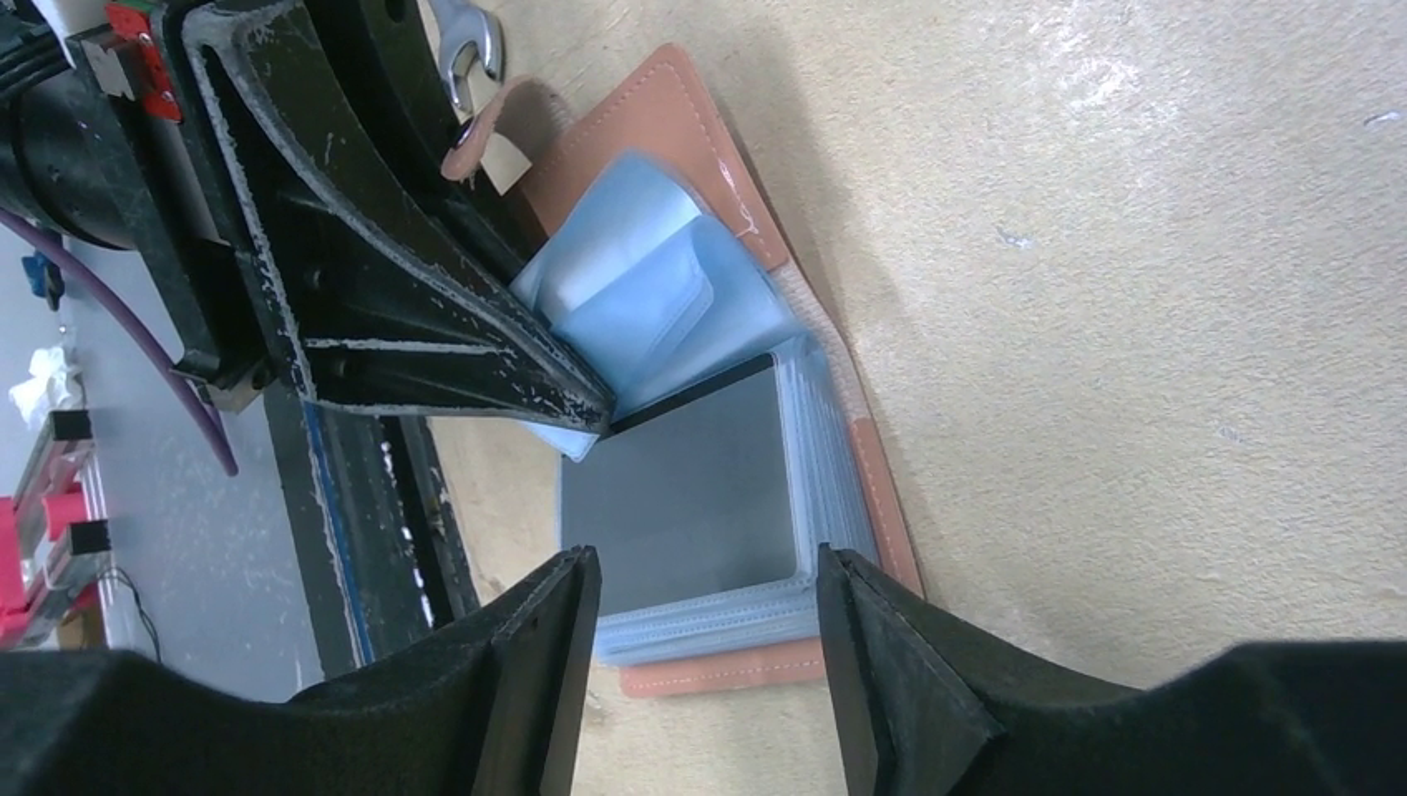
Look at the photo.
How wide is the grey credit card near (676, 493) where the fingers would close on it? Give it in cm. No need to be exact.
5 centimetres

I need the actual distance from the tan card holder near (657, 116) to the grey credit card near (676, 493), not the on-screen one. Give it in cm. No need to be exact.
About 9 centimetres apart.

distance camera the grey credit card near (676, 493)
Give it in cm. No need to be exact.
Maybe 18 centimetres.

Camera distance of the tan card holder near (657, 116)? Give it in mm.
Looks like 174 millimetres.

